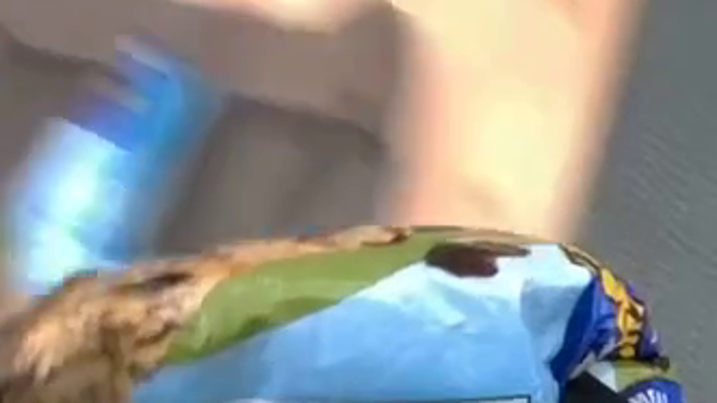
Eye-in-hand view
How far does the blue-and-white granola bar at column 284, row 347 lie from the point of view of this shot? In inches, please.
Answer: Approximately 3.6 inches
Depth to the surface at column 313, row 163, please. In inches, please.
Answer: Approximately 10.7 inches
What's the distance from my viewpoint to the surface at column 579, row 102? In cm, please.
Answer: Approximately 28.9 centimetres
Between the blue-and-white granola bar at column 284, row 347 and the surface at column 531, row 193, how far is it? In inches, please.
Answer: Approximately 8.1 inches
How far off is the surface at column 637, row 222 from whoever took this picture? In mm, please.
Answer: Approximately 272 millimetres
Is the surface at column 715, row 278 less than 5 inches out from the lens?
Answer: No
